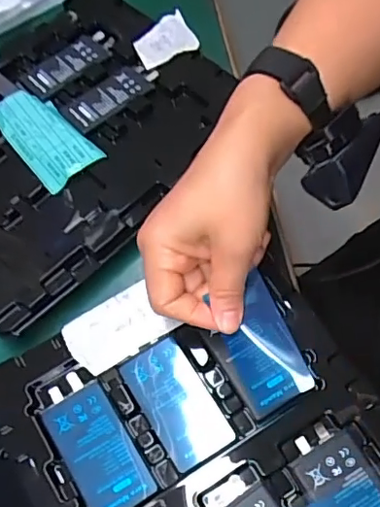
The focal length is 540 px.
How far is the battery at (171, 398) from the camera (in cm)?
35.7
